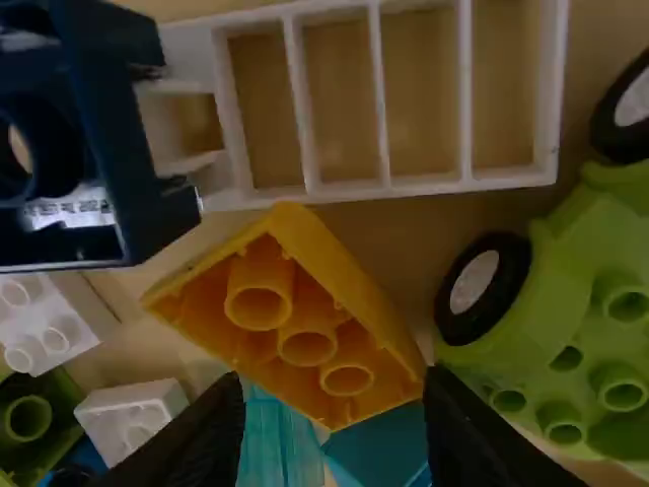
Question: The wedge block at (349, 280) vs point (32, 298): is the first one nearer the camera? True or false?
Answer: True

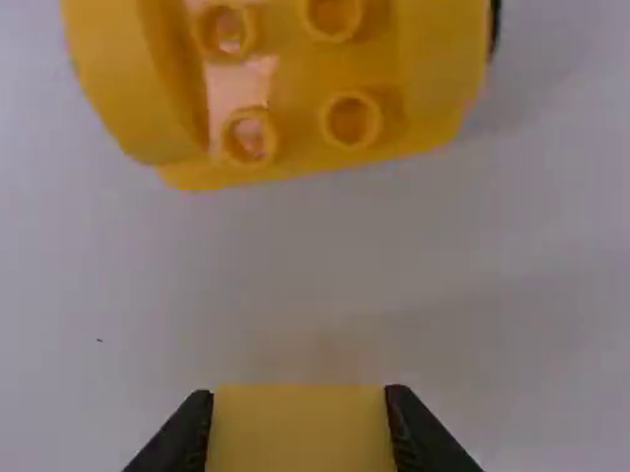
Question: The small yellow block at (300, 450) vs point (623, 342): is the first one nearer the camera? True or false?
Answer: True

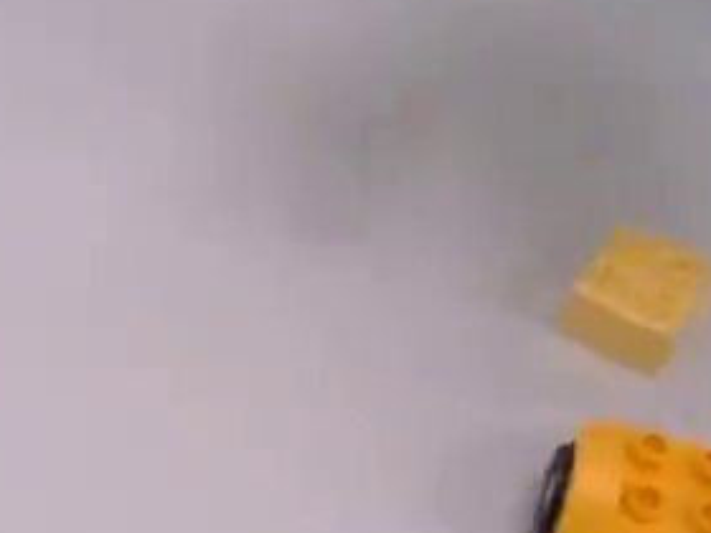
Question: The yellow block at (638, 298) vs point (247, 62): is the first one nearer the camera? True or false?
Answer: True

